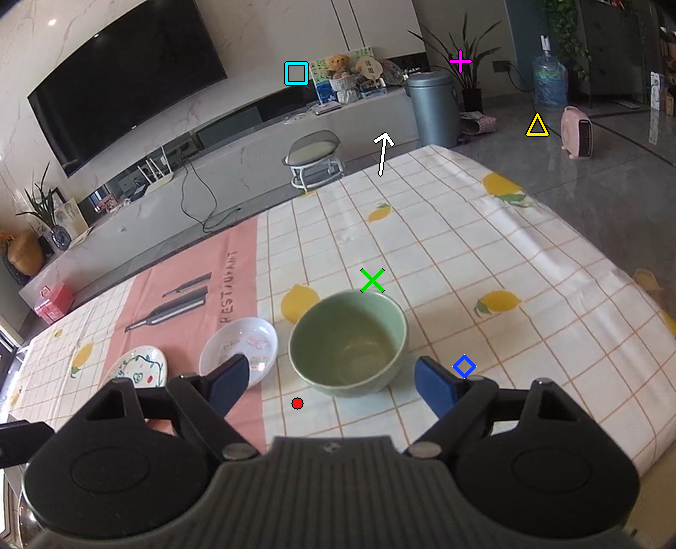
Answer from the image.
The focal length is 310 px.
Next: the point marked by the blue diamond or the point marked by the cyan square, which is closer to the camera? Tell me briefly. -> The point marked by the blue diamond, it seems.
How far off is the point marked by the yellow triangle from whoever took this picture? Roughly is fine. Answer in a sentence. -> Its depth is about 150 cm.
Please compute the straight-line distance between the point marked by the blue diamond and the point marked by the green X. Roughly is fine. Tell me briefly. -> approx 15 cm
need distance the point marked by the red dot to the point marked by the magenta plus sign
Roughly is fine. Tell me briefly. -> Estimated: 206 cm.
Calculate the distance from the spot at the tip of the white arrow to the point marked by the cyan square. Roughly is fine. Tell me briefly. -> Straight line: 64 cm.
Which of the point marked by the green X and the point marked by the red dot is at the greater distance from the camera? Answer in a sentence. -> The point marked by the green X, it's more distant.
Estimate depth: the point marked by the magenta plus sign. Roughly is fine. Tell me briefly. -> Roughly 147 cm from the viewpoint.
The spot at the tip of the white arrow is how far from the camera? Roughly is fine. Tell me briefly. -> Estimated at 162 cm.
